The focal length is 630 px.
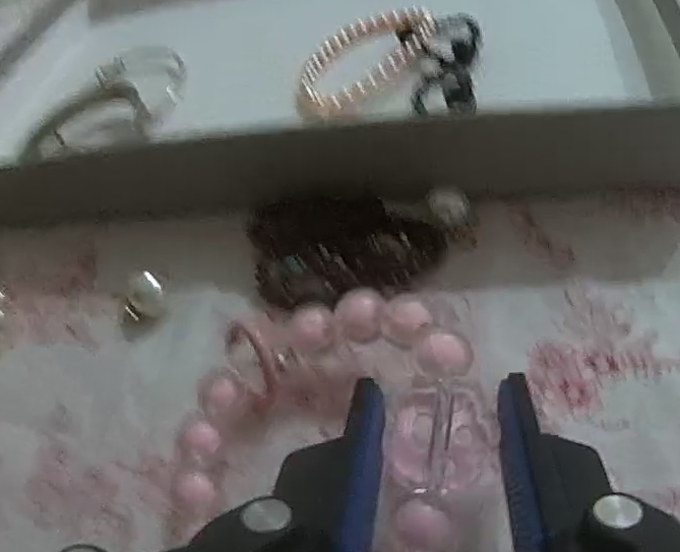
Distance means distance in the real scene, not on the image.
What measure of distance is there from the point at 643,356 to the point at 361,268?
0.080 m

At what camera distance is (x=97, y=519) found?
147 mm

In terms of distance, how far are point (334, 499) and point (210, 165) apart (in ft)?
0.430

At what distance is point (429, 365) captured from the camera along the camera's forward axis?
14.6 cm

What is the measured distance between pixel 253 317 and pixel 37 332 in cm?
8.2

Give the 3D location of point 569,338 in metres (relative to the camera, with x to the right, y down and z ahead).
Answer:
(0.057, 0.016, 0.149)

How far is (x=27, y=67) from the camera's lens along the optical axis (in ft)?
1.032

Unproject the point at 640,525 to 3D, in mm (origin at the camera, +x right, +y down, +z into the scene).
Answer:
(37, 33, 68)

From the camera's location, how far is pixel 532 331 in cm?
15.3

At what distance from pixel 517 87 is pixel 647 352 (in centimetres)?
11.9

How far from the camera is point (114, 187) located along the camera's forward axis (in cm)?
20.7

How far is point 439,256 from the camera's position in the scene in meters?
0.173

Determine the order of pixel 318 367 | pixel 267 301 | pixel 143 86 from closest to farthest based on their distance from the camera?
pixel 318 367 → pixel 267 301 → pixel 143 86

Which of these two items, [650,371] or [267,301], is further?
[267,301]

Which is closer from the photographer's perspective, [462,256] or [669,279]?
[669,279]

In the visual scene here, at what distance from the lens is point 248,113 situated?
0.245m

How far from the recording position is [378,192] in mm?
190

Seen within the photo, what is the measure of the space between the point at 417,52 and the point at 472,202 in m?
0.082

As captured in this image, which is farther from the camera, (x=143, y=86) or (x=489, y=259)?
(x=143, y=86)

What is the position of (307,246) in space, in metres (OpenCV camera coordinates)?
(-0.010, -0.009, 0.184)

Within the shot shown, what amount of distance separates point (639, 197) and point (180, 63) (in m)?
0.219

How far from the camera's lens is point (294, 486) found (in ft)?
0.294

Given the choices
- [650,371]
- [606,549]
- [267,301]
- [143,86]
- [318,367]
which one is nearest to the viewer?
[606,549]
